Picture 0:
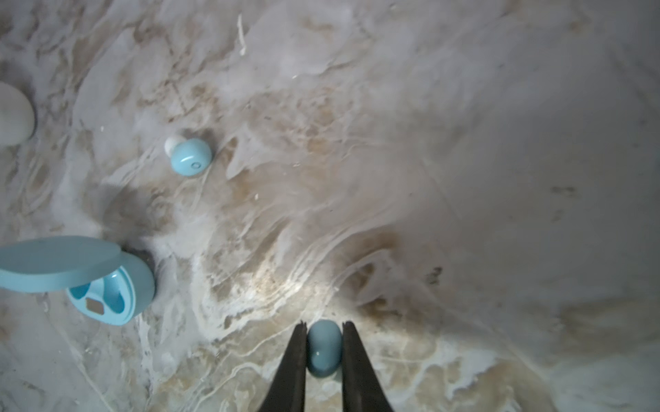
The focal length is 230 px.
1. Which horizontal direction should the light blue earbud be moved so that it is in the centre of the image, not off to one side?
Right
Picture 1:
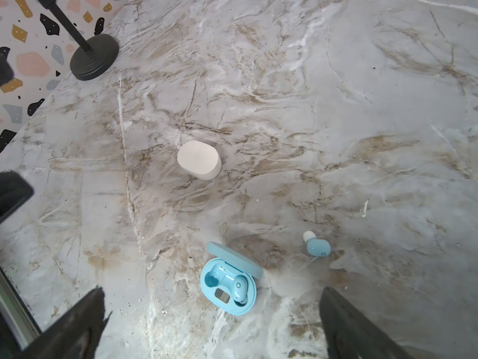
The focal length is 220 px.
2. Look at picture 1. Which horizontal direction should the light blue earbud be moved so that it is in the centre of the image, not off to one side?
Left
